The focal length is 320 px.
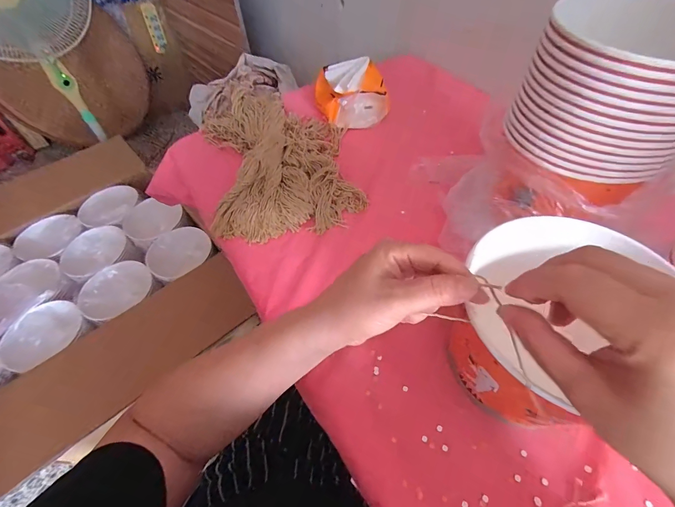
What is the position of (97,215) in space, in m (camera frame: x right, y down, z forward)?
(-0.700, -0.110, 0.930)

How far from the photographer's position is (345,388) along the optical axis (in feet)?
1.093

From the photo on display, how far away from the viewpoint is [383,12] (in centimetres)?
92.4

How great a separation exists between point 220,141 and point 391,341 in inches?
18.94

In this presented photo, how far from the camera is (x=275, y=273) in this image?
41.7 cm

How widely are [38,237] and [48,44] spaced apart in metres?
0.655

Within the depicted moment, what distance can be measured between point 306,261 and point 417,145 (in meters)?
0.300

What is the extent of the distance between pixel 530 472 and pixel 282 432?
0.316m

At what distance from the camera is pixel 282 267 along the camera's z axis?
0.422 meters

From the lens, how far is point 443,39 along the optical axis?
918 millimetres

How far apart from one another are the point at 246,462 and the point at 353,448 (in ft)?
0.740

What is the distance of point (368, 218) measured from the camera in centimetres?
45.9

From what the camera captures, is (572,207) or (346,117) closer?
(572,207)

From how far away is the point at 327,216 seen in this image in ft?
1.506

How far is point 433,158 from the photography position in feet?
1.702

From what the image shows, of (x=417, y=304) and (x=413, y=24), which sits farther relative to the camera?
(x=413, y=24)

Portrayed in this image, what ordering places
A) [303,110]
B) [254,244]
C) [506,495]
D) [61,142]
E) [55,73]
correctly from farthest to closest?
1. [61,142]
2. [55,73]
3. [303,110]
4. [254,244]
5. [506,495]

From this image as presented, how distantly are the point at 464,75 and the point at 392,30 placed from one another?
256 mm

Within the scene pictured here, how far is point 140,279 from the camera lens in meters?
0.832

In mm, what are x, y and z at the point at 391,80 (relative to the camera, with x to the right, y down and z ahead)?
(113, -364, 670)

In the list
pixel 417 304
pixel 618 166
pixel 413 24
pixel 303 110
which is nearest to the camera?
pixel 417 304

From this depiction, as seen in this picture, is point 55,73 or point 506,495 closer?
point 506,495

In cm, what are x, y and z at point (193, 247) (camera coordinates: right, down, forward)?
(-42.3, -1.7, 93.4)
